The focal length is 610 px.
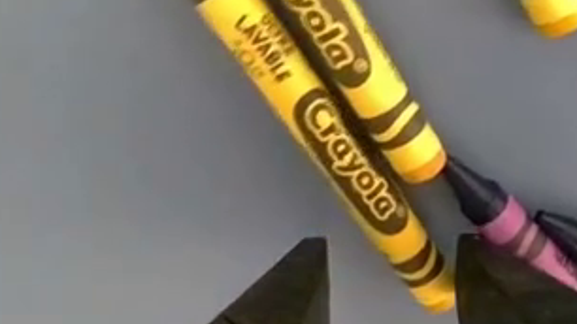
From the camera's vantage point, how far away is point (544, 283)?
0.082 metres

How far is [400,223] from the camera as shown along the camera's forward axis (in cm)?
10.3

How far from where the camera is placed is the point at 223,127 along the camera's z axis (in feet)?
0.331

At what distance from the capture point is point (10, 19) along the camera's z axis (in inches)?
3.78

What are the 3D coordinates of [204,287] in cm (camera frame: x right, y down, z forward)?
(-1.6, 2.4, 11.6)

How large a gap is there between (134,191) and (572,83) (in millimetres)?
74

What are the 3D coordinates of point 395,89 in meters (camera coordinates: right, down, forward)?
(0.017, -0.011, 0.093)

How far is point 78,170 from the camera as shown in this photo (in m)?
0.107

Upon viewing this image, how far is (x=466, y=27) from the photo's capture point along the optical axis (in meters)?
0.090

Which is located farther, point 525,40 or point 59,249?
point 59,249

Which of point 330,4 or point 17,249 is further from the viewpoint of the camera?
point 17,249

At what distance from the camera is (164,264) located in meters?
0.115

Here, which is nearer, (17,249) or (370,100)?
(370,100)

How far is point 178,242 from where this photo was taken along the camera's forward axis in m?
0.112

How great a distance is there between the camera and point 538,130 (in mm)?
96

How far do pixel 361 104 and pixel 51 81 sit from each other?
4.9cm

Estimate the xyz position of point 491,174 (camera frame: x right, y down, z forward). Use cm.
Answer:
(3.4, 0.2, 10.0)

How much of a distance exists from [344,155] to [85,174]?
0.045 metres

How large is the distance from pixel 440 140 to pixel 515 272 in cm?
2.5

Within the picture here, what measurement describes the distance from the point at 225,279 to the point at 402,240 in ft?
0.112

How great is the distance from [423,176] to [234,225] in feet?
0.112
